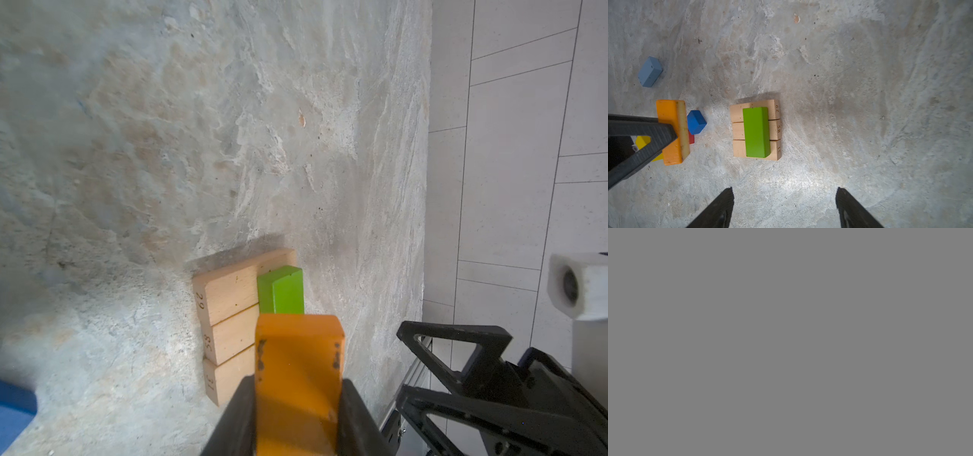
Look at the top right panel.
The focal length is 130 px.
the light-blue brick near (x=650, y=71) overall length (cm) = 6.5
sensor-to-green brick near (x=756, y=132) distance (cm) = 16.1
